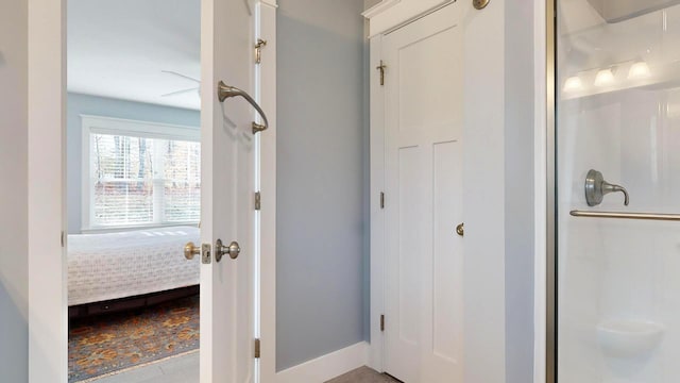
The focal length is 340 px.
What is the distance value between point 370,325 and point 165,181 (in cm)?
447

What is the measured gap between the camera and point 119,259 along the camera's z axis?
2.95m

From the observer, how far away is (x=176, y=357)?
2.33 m

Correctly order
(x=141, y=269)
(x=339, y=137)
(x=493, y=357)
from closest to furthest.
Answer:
(x=493, y=357)
(x=339, y=137)
(x=141, y=269)

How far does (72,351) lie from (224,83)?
2524 mm

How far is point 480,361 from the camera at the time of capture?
1.22 meters

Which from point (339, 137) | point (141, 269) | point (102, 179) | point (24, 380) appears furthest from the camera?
point (102, 179)

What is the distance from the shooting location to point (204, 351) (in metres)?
0.96

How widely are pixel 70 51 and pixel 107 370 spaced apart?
2882mm

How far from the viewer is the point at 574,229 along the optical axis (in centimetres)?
142

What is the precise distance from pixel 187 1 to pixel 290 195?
1.65 metres

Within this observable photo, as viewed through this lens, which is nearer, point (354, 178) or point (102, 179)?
point (354, 178)

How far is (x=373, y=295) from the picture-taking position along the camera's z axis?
2145 millimetres

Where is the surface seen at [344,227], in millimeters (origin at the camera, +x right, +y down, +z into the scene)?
(30, 225, 2137)

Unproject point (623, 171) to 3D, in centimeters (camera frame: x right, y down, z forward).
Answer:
(138, -10, 165)

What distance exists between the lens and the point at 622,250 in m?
1.63

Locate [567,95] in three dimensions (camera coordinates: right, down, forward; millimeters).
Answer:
(929, -392, 1377)

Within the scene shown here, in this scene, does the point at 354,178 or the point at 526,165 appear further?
the point at 354,178

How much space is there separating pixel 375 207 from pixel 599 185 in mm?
1141

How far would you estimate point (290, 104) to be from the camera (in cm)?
189

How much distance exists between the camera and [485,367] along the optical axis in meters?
1.21

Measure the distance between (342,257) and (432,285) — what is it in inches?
22.5

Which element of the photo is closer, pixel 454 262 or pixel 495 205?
pixel 495 205
